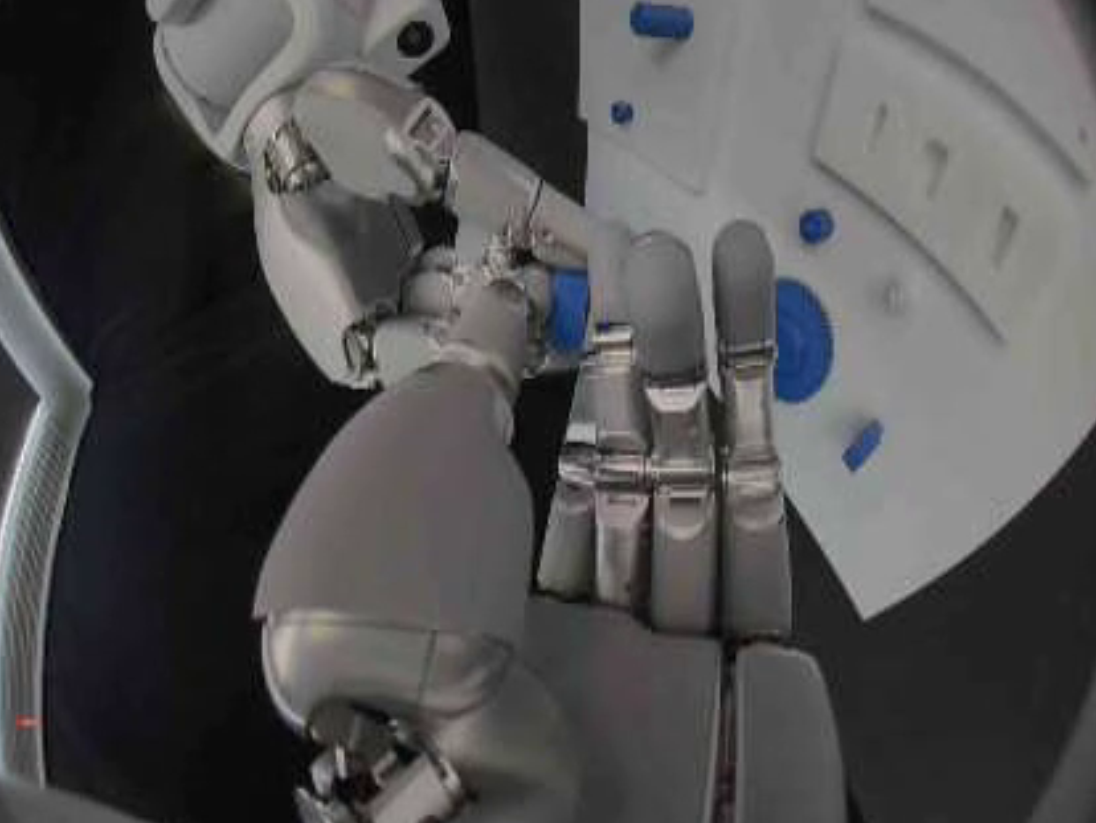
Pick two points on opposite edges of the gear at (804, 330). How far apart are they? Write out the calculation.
Physical span ≈ 5.0 cm
Edge pixels: (804, 287), (804, 400)
Apparent span = 400 - 287 = 113 px
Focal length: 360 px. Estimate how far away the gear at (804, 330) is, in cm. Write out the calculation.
Distance from the camera = focal length · physical span / apparent span = 360 · 5.0 / 113 = 15.9 cm
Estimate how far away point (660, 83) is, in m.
0.190
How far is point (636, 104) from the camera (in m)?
0.216
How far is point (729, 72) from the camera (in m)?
0.151
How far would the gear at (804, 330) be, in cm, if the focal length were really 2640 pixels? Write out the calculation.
Distance from the camera = focal length · physical span / apparent span = 2640 · 5.0 / 113 = 116.8 cm
